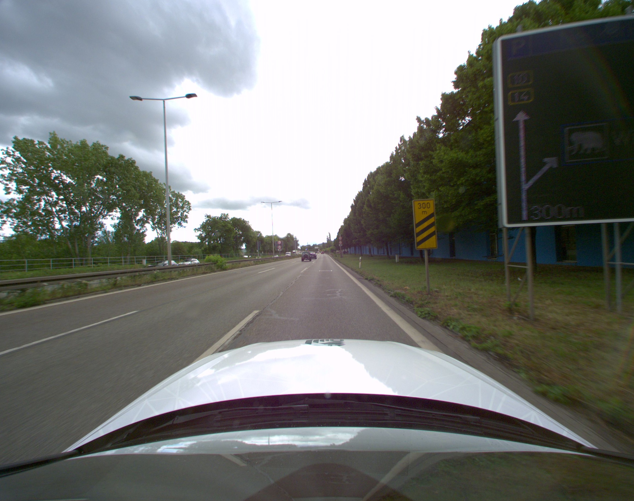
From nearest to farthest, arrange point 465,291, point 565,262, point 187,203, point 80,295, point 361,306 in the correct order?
point 361,306 < point 465,291 < point 80,295 < point 565,262 < point 187,203

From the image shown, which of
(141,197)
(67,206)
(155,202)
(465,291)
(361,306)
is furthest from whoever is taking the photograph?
(155,202)

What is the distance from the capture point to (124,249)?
124 feet

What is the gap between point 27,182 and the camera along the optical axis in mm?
27790

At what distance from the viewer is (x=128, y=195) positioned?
3523 centimetres

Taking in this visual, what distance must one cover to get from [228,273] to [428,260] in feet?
72.5

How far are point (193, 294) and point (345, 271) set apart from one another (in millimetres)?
12461

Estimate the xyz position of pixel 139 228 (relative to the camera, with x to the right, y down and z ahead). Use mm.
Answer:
(-29964, -3273, 39008)

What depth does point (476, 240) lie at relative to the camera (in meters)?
23.5

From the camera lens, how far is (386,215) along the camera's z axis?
2295cm

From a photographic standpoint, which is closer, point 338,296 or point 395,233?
point 338,296

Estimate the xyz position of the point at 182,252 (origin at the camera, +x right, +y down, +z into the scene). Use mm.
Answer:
(-31559, 799, 53961)

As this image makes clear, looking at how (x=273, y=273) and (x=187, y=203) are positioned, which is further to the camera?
(x=187, y=203)

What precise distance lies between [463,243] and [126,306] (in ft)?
93.3

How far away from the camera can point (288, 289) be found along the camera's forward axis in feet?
32.4

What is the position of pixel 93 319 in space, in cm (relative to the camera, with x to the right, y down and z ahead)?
(-529, 161, 550)

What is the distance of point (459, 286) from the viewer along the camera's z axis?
8807 millimetres

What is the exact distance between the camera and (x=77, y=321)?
541cm

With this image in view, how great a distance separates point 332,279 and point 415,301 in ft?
21.9

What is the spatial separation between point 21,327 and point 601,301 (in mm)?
12649

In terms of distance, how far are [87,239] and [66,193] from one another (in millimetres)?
6250

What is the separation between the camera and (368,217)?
27029 mm

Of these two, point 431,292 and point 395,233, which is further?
point 395,233
